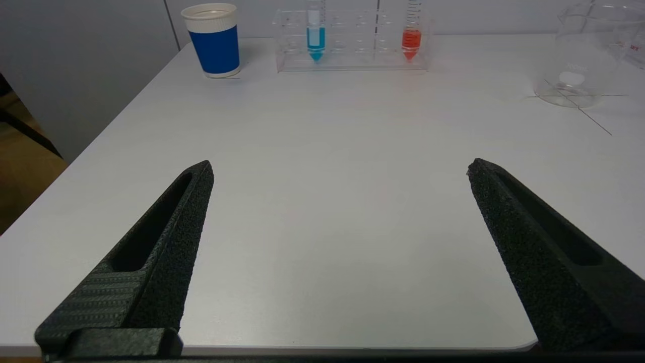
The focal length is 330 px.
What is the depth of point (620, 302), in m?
0.06
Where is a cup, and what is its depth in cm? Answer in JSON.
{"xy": [211, 18], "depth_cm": 44.4}
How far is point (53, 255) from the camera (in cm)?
26.9
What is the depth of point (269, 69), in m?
0.53
